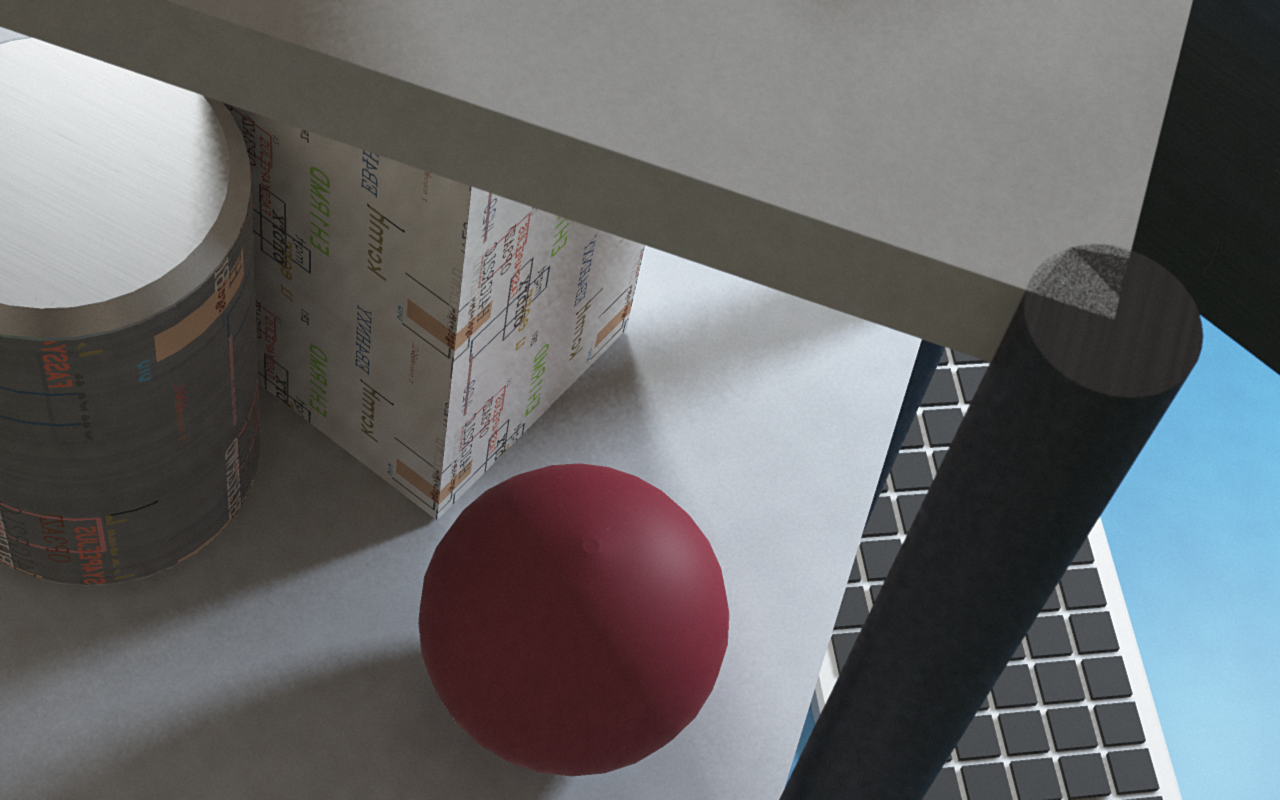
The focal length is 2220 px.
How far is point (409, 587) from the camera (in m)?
0.51
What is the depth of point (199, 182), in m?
0.43
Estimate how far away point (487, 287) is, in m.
0.45
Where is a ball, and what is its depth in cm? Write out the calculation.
Pixel: (573, 619)
Edge pixels: (463, 729), (682, 510)
Apparent size = √((682 - 463)² + (729 - 510)²) = 310 px
Physical size ≈ 6.5 cm
Depth = focal length × physical size / apparent size = 2220 × 6.5 / 310 = 46.5 cm
